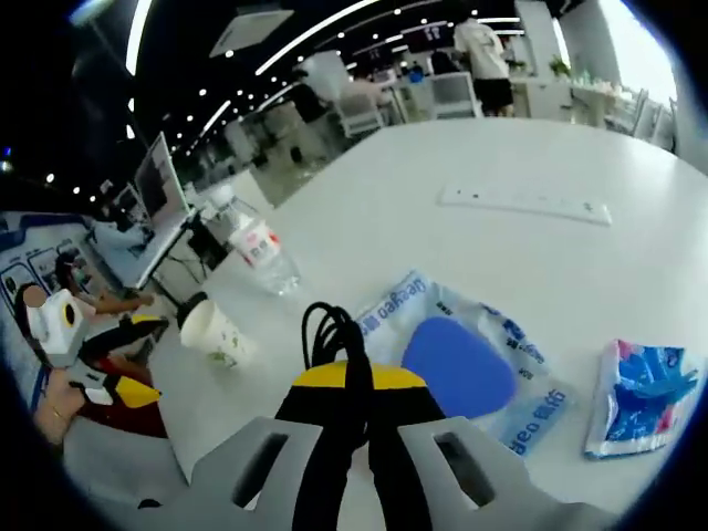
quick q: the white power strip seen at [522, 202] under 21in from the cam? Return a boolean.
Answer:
True
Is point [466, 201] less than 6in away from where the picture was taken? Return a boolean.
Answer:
False
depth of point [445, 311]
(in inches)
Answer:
8.3in.
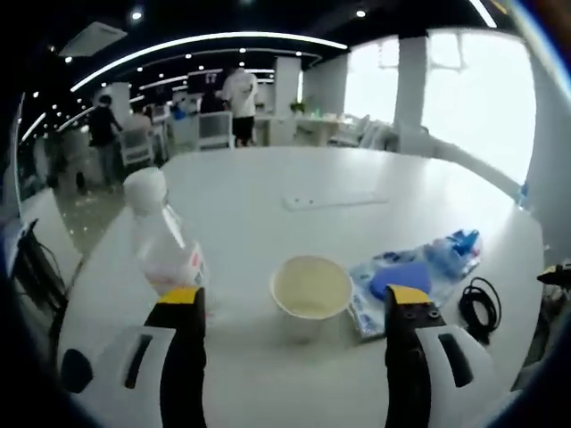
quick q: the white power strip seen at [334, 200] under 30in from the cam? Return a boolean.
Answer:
True
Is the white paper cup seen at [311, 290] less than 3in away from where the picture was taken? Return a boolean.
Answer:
False
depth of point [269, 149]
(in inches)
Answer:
34.6in.
